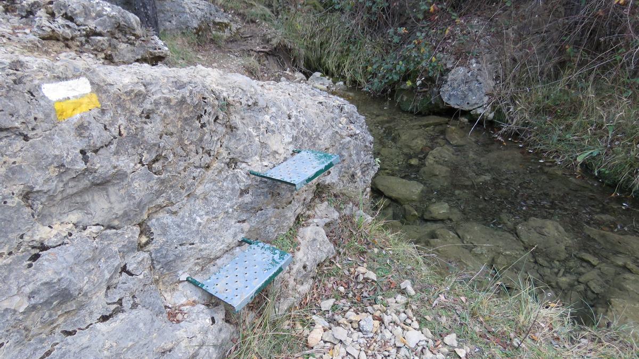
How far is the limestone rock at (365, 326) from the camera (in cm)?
189.9
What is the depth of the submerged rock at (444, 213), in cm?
339.6
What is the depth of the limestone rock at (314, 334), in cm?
181.4
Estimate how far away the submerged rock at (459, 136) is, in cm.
462.5
